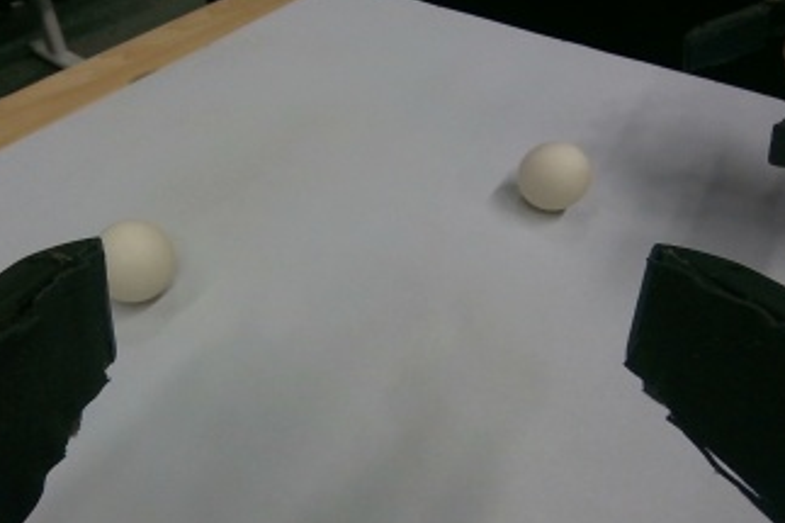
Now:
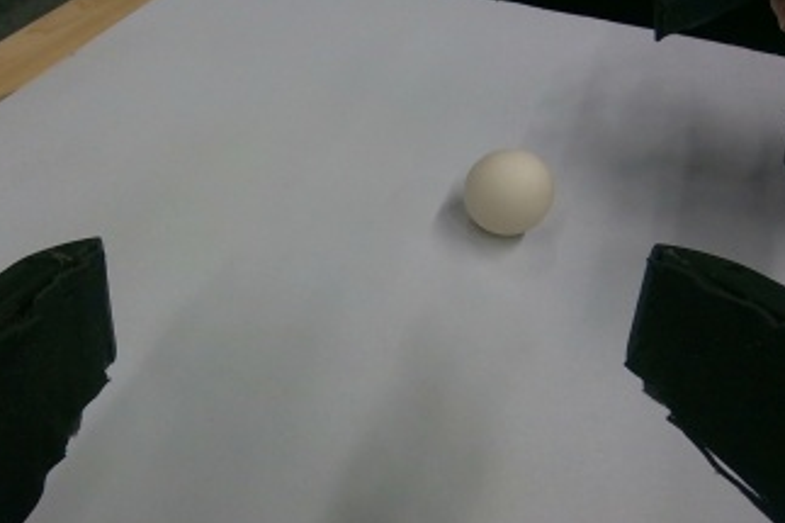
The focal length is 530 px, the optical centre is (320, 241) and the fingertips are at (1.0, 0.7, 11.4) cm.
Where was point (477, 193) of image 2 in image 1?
[528, 174]
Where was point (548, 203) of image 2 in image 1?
[586, 185]
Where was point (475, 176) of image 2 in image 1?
[528, 161]
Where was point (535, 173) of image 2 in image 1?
[578, 162]
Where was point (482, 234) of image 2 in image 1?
[529, 209]
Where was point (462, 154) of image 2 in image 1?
[519, 148]
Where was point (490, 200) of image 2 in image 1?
[538, 180]
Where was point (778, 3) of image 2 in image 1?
out of view
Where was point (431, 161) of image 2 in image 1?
[492, 155]
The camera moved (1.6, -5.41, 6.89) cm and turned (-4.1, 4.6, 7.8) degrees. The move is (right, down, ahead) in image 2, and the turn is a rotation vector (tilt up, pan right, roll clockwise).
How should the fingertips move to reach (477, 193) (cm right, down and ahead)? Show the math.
Same point in image 1: (528, 174)
Lens distortion: small
Corrected for the turn = (528, 174) rotated by (4.1, -4.6, -7.8) degrees = (470, 113)
Parallax in y = 113 − 193 = -80 px
Pixels from centre = 113 − 241 = -128 px
Depth = (focal length × move down − pixels from centre × move ahead) / parallax = (530 × (-5.41) − (-128) × 6.89) / (-80) = (-2867.3 − (-881.92)) / (-80) = -1985.38 / (-80) = 24.8 cm
Right of the camera = (x − centre x) × depth / focal length = (477 − 320) × 24.8 / 530 = 7.3 cm
Down from the camera = (y − centre y) × depth / focal length = (193 − 241) × 24.8 / 530 = -2.2 cm
Offset = (right, down, depth) − fingertips = (7.3, -2.2, 24.8) − (1.0, 0.7, 11.4) = (6.3, -2.9, 13.4) cm
Would closing now pinch that exact spot? no
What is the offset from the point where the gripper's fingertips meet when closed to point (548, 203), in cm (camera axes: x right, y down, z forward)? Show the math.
Same point in image 1: (586, 185)
Lens distortion: small
Corrected for the turn = (586, 185) rotated by (4.1, -4.6, -7.8) degrees = (525, 117)
Parallax in y = 117 − 203 = -86 px
Pixels from centre = 117 − 241 = -124 px
Depth = (focal length × move down − pixels from centre × move ahead) / parallax = (530 × (-5.41) − (-124) × 6.89) / (-86) = (-2867.3 − (-854.36)) / (-86) = -2012.94 / (-86) = 23.4 cm
Right of the camera = (x − centre x) × depth / focal length = (548 − 320) × 23.4 / 530 = 10.1 cm
Down from the camera = (y − centre y) × depth / focal length = (203 − 241) × 23.4 / 530 = -1.7 cm
Offset = (right, down, depth) − fingertips = (10.1, -1.7, 23.4) − (1.0, 0.7, 11.4) = (9.1, -2.4, 12.0) cm
Would closing now pinch that exact spot? no
